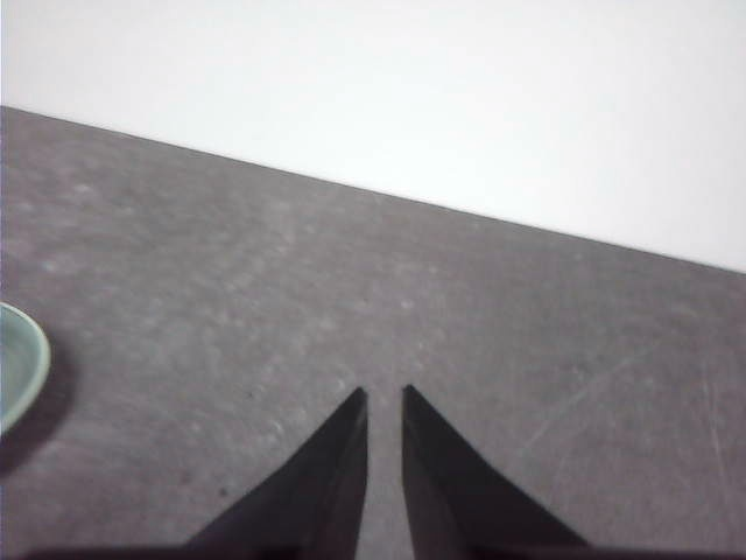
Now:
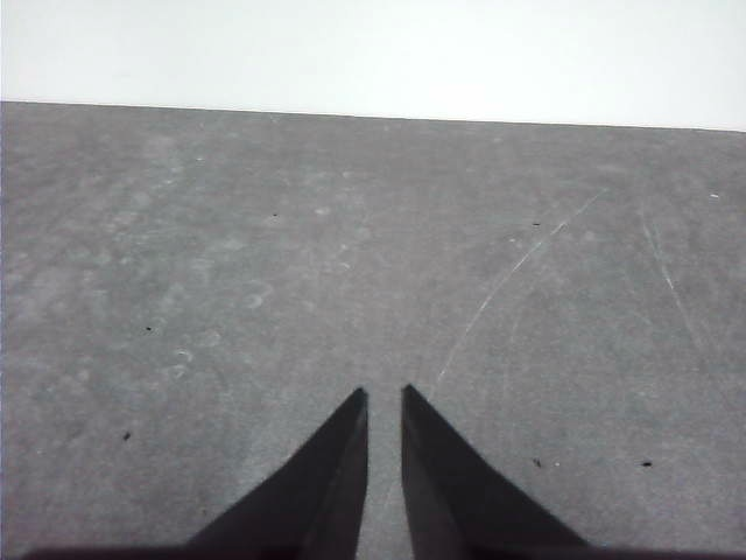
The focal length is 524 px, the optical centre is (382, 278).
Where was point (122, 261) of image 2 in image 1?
[237, 324]
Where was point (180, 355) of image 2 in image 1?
[272, 426]
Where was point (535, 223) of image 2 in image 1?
[599, 356]
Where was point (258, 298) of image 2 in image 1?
[341, 383]
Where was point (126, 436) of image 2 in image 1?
[223, 493]
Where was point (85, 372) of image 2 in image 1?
[197, 426]
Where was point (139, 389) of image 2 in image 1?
[237, 451]
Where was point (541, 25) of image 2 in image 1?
[640, 161]
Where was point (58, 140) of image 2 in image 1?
[196, 190]
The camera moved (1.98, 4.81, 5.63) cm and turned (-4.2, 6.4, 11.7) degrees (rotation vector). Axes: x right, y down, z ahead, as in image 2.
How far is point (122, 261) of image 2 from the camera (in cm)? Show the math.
In image 1: (237, 324)
Lens distortion: small
Corrected for the turn = (237, 324) rotated by (4.2, -6.4, -11.7) degrees = (182, 322)
Disparity in y = 322 − 261 = 61 px
Pixels from centre = 322 − 278 = 44 px
Depth = (focal length × move down − pixels from centre × move ahead) / disparity = (524 × 4.81 − 44 × 5.63) / 61 = (2520.44 − 247.72) / 61 = 2272.72 / 61 = 37.3 cm
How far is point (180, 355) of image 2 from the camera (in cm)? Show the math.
In image 1: (272, 426)
Lens distortion: small
Corrected for the turn = (272, 426) rotated by (4.2, -6.4, -11.7) degrees = (241, 414)
Disparity in x = 241 − 180 = 61 px
Pixels from centre = 241 − 382 = -141 px
Depth = (focal length × move right − pixels from centre × move ahead) / disparity = (524 × 1.98 − (-141) × 5.63) / 61 = (1037.52 − (-793.83)) / 61 = 1831.35 / 61 = 30.0 cm
